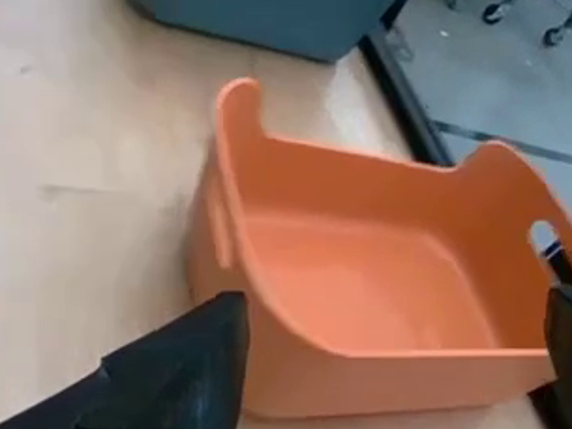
quick q: pixel (4, 2) under 0.2 m from the cam? Return a boolean.

false

From the camera, how far is pixel (306, 414)? Round it.

around 0.25 m

What's the camera's distance to pixel (531, 105)? Round it.

around 2.93 m

Estimate depth: pixel (409, 12). Round it.

around 3.05 m

